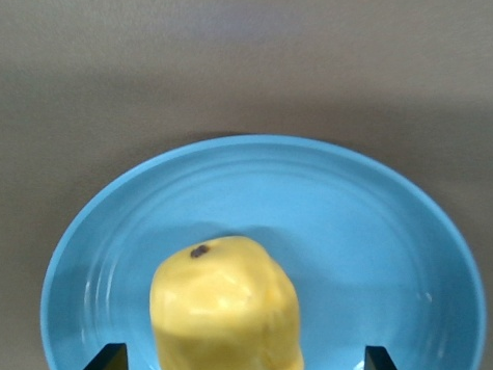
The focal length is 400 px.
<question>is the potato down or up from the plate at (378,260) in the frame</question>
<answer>down</answer>
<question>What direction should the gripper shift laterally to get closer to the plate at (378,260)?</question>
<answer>right</answer>
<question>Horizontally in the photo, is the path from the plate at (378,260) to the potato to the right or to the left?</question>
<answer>left</answer>
